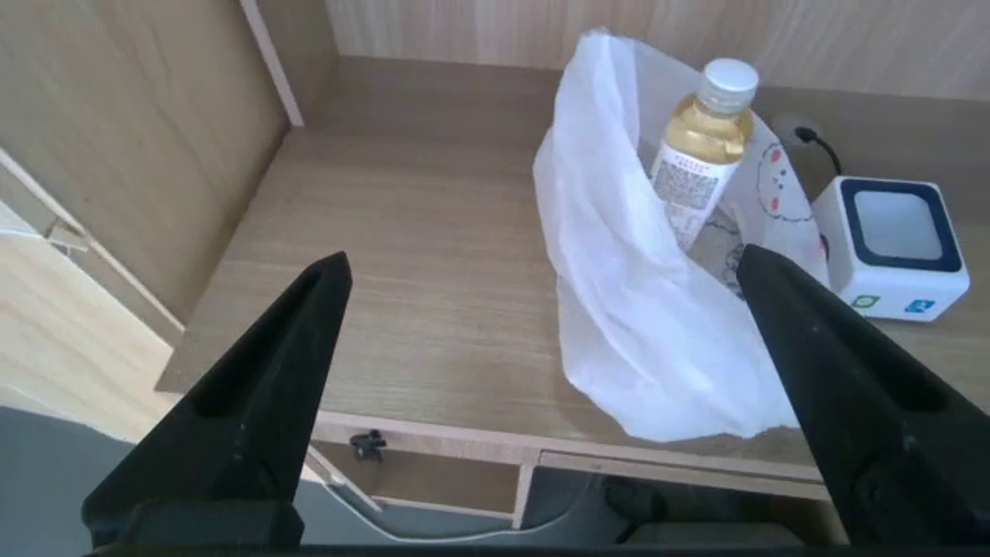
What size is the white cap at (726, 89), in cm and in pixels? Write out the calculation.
Physical size ≈ 3.8 cm
Endpoints: (721, 111), (735, 59)
Size in the image = sqrt((735 - 721)^2 + (111 - 59)^2) = 54 px
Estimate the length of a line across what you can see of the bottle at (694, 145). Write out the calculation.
Physical size ≈ 5.9 cm
Endpoints: (666, 130), (735, 167)
Size in the image = sqrt((735 - 666)^2 + (167 - 130)^2) = 78 px
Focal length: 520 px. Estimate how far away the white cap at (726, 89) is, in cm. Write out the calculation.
Depth = focal length * physical size / size in the image = 520 * 3.8 / 54 = 36.6 cm
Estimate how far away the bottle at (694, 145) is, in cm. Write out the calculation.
Depth = focal length * physical size / size in the image = 520 * 5.9 / 78 = 39.3 cm
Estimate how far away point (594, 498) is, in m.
1.035
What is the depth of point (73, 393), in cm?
75.2
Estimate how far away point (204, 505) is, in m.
0.067
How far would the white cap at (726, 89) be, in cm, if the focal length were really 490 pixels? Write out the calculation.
Depth = focal length * physical size / size in the image = 490 * 3.8 / 54 = 34.5 cm
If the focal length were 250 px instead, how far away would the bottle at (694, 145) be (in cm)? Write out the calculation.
Depth = focal length * physical size / size in the image = 250 * 5.9 / 78 = 18.9 cm
